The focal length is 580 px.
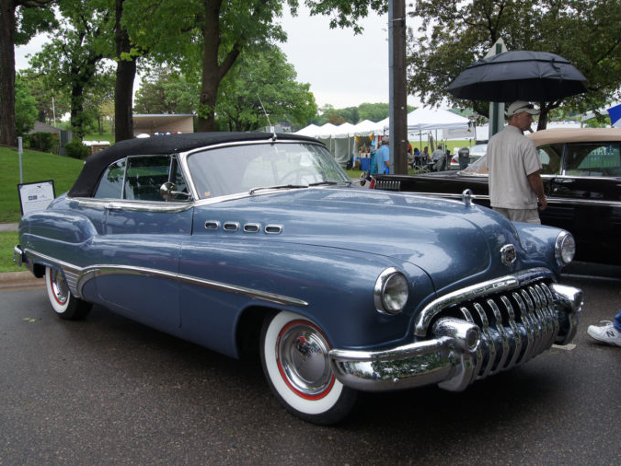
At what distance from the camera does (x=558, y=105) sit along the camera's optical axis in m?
18.9

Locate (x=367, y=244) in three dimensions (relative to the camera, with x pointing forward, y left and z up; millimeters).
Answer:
(2969, -293, -59)

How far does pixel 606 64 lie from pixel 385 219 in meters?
16.6

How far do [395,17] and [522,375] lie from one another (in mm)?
6594

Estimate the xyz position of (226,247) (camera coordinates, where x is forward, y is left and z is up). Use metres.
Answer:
(3.33, 0.48, -0.08)

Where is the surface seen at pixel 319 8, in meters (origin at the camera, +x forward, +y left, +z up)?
(15.39, -0.24, 5.96)

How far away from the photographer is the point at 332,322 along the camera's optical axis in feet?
8.78

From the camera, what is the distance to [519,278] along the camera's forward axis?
3157mm

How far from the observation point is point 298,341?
3053 mm

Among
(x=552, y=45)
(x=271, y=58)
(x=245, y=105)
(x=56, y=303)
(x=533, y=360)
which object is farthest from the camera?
(x=245, y=105)

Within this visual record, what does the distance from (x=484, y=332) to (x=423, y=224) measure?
2.13 feet

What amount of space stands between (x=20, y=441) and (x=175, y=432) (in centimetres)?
78

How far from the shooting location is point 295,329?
3.04 meters

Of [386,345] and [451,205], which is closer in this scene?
[386,345]

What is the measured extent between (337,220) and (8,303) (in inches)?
165

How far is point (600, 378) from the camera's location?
361 cm

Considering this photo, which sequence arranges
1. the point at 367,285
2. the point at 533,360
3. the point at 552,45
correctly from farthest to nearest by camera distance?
the point at 552,45 > the point at 533,360 > the point at 367,285

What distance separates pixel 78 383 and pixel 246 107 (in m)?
55.0

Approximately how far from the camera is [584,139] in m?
6.24

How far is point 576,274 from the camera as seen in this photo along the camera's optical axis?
22.2 ft

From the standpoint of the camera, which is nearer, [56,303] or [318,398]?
[318,398]

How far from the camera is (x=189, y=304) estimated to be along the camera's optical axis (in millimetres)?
3475

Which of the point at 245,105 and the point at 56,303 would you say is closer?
the point at 56,303
